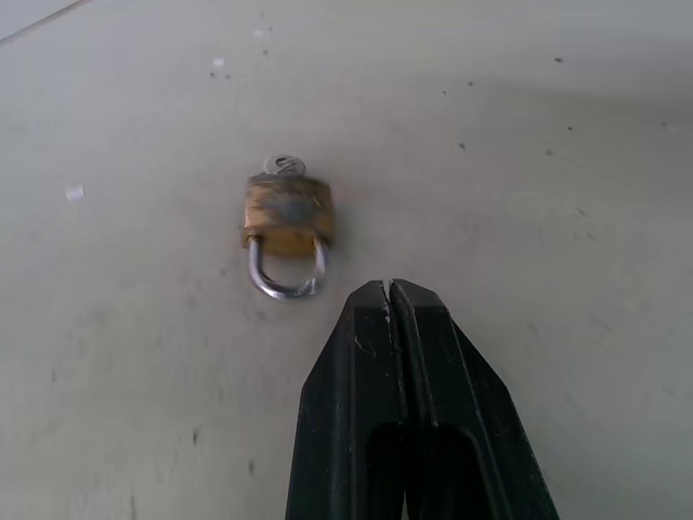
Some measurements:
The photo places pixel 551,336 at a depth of 9.9 centimeters.
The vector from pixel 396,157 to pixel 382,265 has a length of 4.7 centimeters.
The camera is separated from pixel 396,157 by 14.1 centimeters.
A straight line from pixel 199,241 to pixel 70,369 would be 4.2 centimeters long.
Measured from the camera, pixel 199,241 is 11.4 centimeters away.
